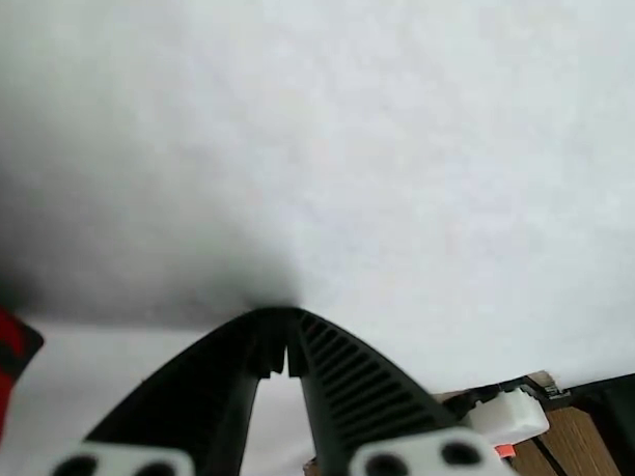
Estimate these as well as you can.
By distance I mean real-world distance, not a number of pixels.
**How far from pixel (227,249) is pixel (504,390)? A rough figure will do.**
173 mm

**From where this photo was taken, how far away is pixel (522,180)? A rough figure will do.**
123 mm

**I'm wondering how far pixel (229,262) is from pixel (240,328). A rough figure will do.**
17 mm

**Distance, pixel (370,422) to pixel (526,368)? A rough figure will do.**
175 mm

**How far back from the lens is pixel (227,249)? A rough figure will do.**
119 mm

**Camera-to-pixel (370,422) range? A rough figure will do.**
88 mm

